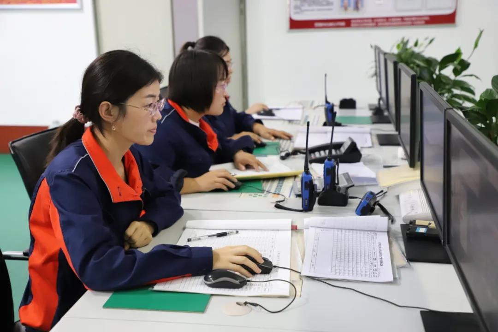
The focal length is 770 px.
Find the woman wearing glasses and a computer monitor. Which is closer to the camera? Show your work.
Woman wearing glasses: pixel (193, 127), depth ≈ 257.3 cm
Computer monitor: pixel (433, 152), depth ≈ 179.7 cm
Comparison: 179.7 < 257.3
Closer to the camera: computer monitor
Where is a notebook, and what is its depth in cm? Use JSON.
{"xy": [249, 236], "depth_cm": 195.5}
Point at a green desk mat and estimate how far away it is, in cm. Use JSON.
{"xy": [157, 300], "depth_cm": 166.4}
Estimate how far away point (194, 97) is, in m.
2.541
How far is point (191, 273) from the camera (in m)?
1.743
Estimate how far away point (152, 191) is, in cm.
212.4
